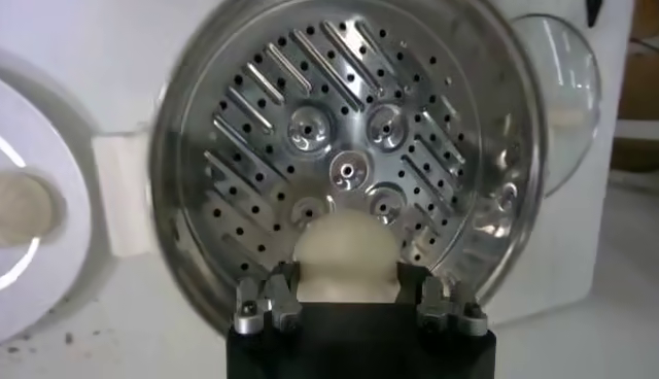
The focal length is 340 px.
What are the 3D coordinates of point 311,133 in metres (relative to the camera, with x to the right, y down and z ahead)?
(-0.018, -0.048, 0.285)

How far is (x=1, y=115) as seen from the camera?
331 mm

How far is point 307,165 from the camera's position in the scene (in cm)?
29.1

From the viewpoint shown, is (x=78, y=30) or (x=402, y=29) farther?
(x=78, y=30)

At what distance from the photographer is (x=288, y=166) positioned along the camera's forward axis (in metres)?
0.29

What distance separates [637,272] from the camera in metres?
0.75

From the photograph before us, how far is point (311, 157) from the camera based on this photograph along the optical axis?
0.951 feet

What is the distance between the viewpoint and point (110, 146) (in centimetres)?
20.7

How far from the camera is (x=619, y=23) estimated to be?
52.7cm

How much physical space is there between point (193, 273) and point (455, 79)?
279mm

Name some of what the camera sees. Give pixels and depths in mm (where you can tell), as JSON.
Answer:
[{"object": "cover", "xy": [561, 99], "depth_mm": 529}, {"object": "plate", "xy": [35, 257], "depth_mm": 368}, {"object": "baozi", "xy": [348, 257]}, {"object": "steamer", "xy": [340, 144], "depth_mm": 293}]

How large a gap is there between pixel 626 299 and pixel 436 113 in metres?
0.66

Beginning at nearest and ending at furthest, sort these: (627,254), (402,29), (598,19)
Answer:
(402,29) → (598,19) → (627,254)

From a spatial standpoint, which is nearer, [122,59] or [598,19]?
[122,59]

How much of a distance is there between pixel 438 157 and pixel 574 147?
376mm

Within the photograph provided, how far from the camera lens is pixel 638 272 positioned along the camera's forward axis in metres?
0.75

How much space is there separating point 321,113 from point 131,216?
0.16 m

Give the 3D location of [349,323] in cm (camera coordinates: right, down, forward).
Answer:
(0.7, 6.0, 15.2)
